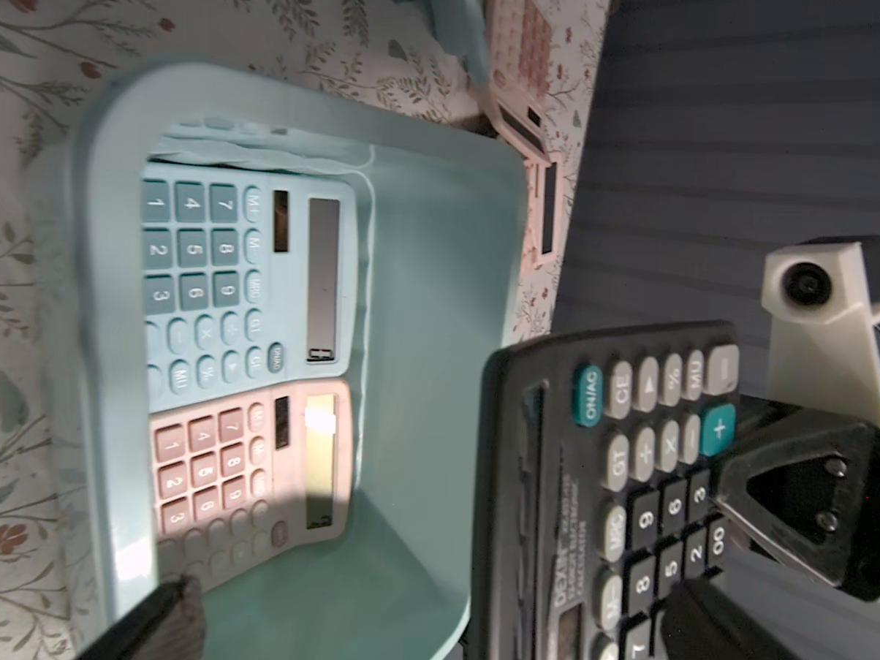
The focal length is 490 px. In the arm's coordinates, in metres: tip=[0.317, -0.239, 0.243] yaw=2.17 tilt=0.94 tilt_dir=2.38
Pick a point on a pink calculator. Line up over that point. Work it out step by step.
Pink calculator: pixel (254, 453)
Going straight down, the gripper lands at: (30, 351)
Gap right in the image ≈ 0.091 m
Gap up in the image ≈ -0.083 m
Image right, in the arm's axes = (cos(yaw), sin(yaw)) = (cos(2.17), sin(2.17)) = (-0.564, 0.826)
Image up, in the arm's axes = (-sin(yaw), cos(yaw)) = (-0.826, -0.564)
Move = gap right · image right + gap up · image up = 0.091 · (-0.564, 0.826) + (-0.083) · (-0.826, -0.564) = (0.017, 0.122) m
Goal = tip + move = (0.317, -0.239) + (0.017, 0.122) = (0.334, -0.117) m
Length of the move = √(0.017² + 0.122²) = 0.123 m
Lined up before the move (within 0.02 m)? 0.123 ≥ 0.02, so no
